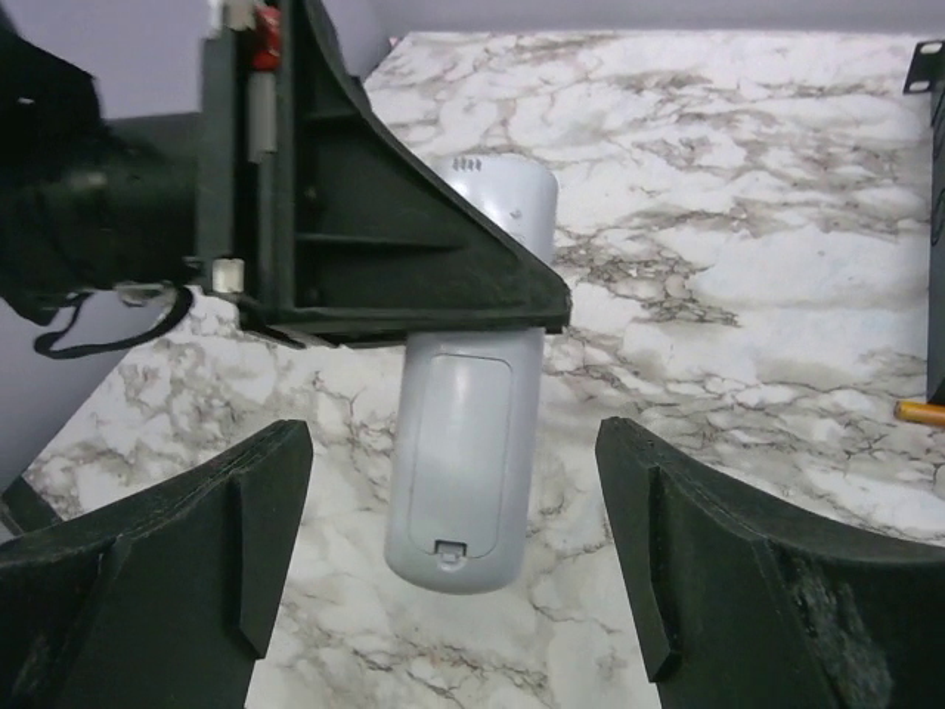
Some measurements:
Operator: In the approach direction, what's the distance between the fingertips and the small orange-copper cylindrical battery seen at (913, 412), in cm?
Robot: 10.3 centimeters.
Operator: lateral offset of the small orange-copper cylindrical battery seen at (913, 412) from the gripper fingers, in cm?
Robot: Right by 25.5 centimeters.
